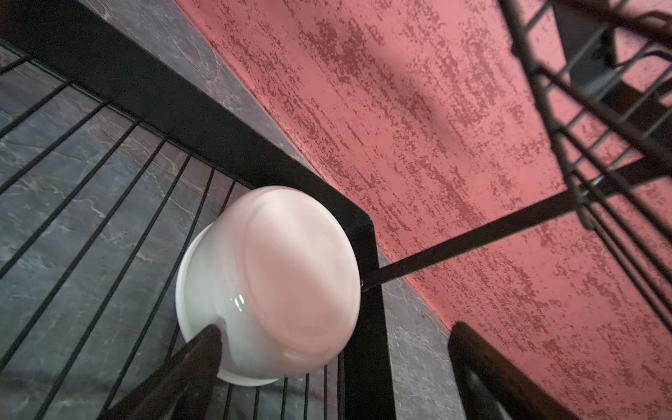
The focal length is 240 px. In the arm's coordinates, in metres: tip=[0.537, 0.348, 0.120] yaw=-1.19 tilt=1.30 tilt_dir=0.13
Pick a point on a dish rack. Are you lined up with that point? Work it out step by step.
Dish rack: at (208, 158)
Spot straight below the gripper: (291, 351)
Offset right in the picture: about -0.063 m
Offset up in the picture: about 0.122 m
Picture right, in the arm's axes = (cos(yaw), sin(yaw)) = (cos(-1.19), sin(-1.19)) = (0.372, -0.928)
Picture up, in the arm's axes = (-sin(yaw), cos(yaw)) = (0.928, 0.372)
Move = offset right * picture right + offset up * picture up = -0.063 * (0.372, -0.928) + 0.122 * (0.928, 0.372) = (0.090, 0.104) m
Goal = tip + move = (0.537, 0.348) + (0.090, 0.104) = (0.627, 0.452) m
Distance to move = sqrt(0.090^2 + 0.104^2) = 0.138 m
Lined up (within 0.02 m)? 0.138 >= 0.02, so no
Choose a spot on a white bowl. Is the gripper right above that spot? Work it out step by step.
White bowl: at (269, 273)
Spot straight below the gripper: (291, 351)
Offset right in the picture: about -0.018 m
Offset up in the picture: about 0.030 m
Picture right, in the arm's axes = (cos(yaw), sin(yaw)) = (cos(-1.19), sin(-1.19)) = (0.372, -0.928)
Picture up, in the arm's axes = (-sin(yaw), cos(yaw)) = (0.928, 0.372)
Move = offset right * picture right + offset up * picture up = -0.018 * (0.372, -0.928) + 0.030 * (0.928, 0.372) = (0.021, 0.028) m
Goal = tip + move = (0.537, 0.348) + (0.021, 0.028) = (0.558, 0.376) m
Distance to move = sqrt(0.021^2 + 0.028^2) = 0.035 m
Lined up (within 0.02 m)? 0.035 >= 0.02, so no
